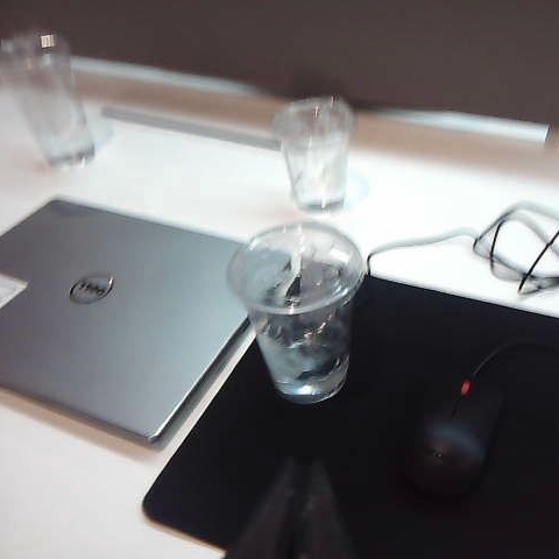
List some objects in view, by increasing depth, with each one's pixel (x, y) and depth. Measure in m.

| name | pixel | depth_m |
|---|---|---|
| black computer mouse | [446, 452] | 0.365 |
| clear plastic cup | [297, 284] | 0.374 |
| clear plastic cup | [313, 134] | 0.566 |

